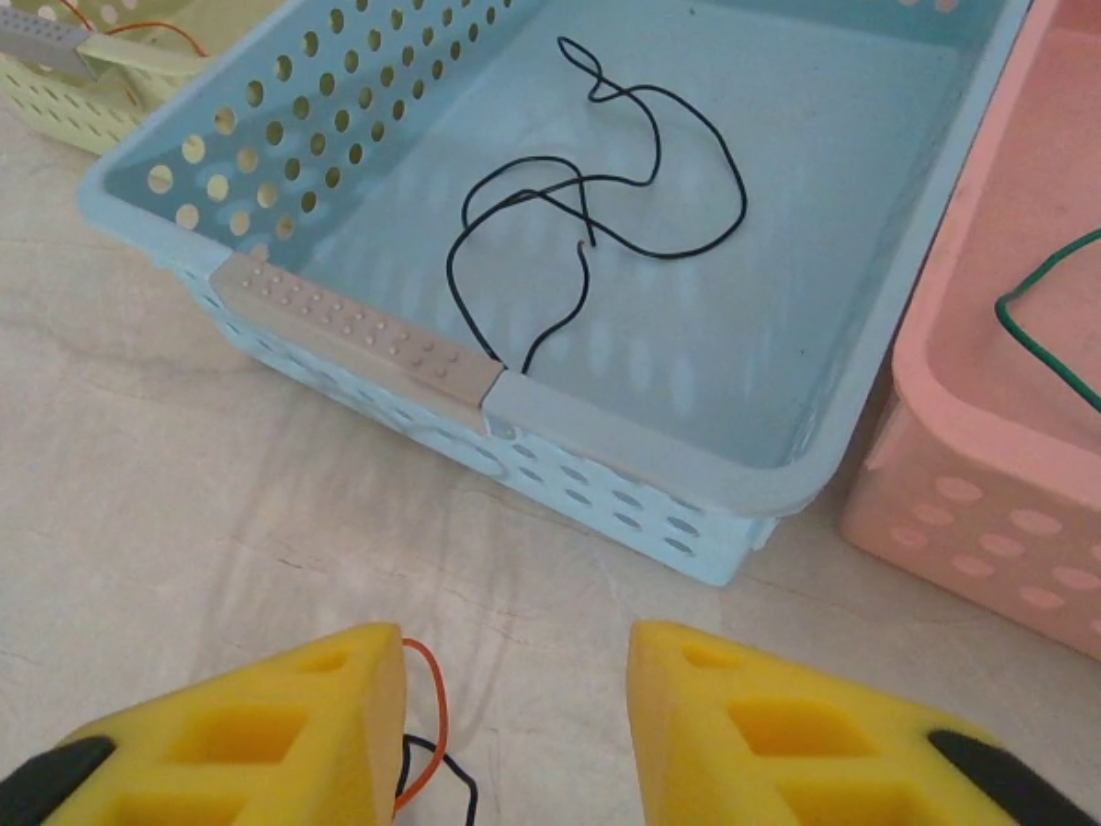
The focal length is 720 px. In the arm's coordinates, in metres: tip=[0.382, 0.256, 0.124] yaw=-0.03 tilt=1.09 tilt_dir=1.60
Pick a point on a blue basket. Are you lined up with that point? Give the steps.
Blue basket: pixel (660, 457)
Spot straight below the gripper: (561, 778)
Gap right in the picture: about 0.026 m
Gap up in the picture: about 0.043 m
Picture right, in the arm's axes = (cos(yaw), sin(yaw)) = (cos(-0.03), sin(-0.03)) = (1.000, -0.030)
Picture up, in the arm's axes = (-sin(yaw), cos(yaw)) = (0.030, 1.000)
Move = gap right * picture right + gap up * picture up = 0.026 * (1.000, -0.030) + 0.043 * (0.030, 1.000) = (0.027, 0.042) m
Goal = tip + move = (0.382, 0.256) + (0.027, 0.042) = (0.409, 0.298) m
Distance to move = sqrt(0.027^2 + 0.042^2) = 0.050 m
Lined up (within 0.02 m)? 0.050 >= 0.02, so no
